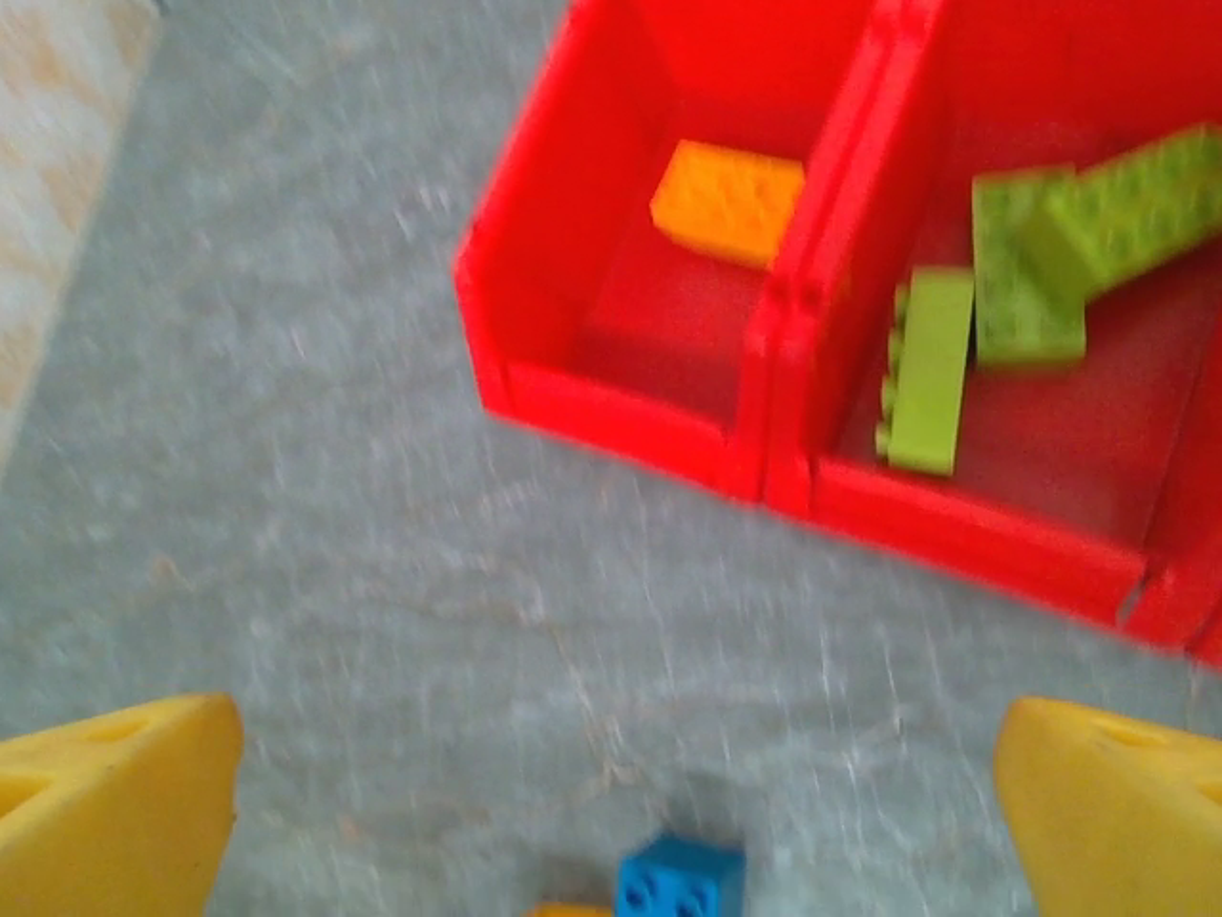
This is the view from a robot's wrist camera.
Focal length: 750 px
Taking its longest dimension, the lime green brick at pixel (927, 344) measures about 0.067 m.
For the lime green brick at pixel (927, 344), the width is 0.022 m.
